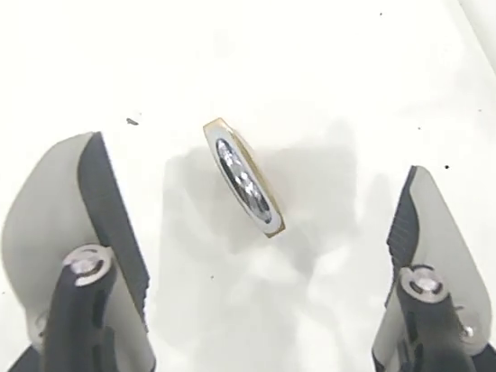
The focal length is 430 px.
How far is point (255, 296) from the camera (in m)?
0.184
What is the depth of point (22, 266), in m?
0.078
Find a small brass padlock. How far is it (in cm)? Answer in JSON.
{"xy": [245, 180], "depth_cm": 15.0}
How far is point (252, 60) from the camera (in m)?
0.181
